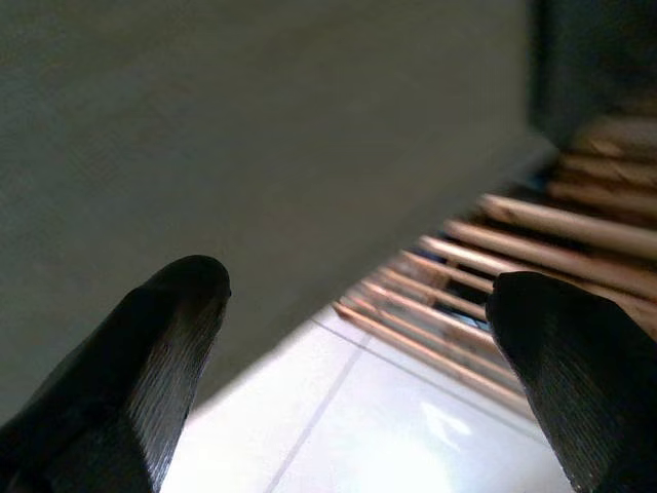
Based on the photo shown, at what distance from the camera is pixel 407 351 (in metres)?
0.865

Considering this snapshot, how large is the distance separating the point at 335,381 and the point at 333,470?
0.168m

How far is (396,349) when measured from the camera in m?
0.874

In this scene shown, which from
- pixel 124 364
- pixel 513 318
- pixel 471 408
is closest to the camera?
pixel 124 364

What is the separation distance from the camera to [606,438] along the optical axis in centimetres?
6.3

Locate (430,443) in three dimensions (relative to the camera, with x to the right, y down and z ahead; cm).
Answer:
(18.8, 37.8, 78.0)

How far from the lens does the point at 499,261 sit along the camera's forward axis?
0.494m

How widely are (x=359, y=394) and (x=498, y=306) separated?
81.1 centimetres

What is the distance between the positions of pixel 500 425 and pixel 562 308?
0.799 meters

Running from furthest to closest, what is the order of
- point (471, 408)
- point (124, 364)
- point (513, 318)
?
1. point (471, 408)
2. point (513, 318)
3. point (124, 364)

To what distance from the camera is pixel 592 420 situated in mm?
66

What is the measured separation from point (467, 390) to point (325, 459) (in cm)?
30.8

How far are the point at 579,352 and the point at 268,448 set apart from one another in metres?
0.898

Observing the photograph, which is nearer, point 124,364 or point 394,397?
point 124,364

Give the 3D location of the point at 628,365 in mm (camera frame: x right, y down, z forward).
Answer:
(44, 18, 62)

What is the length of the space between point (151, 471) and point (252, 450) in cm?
89.6

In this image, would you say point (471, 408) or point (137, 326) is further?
point (471, 408)

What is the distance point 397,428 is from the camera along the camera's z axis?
31.62 inches

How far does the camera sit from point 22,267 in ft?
0.528

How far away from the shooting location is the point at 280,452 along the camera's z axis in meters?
0.842

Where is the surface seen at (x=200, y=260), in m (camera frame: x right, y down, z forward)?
(-0.030, 0.004, 0.095)

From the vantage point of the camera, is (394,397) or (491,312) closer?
(491,312)

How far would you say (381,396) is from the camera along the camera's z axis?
2.746ft
